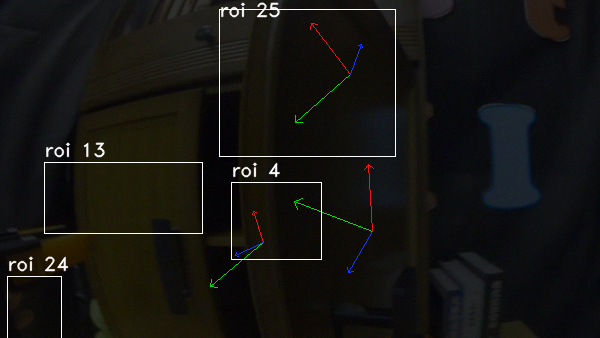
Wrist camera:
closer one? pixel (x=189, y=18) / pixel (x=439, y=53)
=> pixel (x=189, y=18)
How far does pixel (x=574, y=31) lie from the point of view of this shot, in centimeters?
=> 68.9
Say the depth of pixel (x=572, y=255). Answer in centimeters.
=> 64.6
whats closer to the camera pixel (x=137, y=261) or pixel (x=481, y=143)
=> pixel (x=137, y=261)
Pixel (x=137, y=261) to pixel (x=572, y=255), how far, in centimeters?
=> 112.8
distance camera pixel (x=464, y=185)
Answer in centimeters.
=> 77.9
